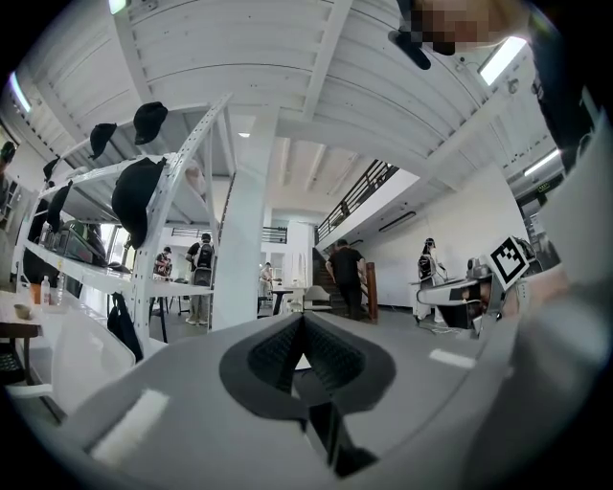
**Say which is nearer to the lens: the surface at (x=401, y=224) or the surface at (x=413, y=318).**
The surface at (x=413, y=318).

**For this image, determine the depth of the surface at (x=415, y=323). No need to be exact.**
2.2 metres.

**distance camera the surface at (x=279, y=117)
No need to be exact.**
1.2 metres.

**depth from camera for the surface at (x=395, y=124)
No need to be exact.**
1.3 metres.

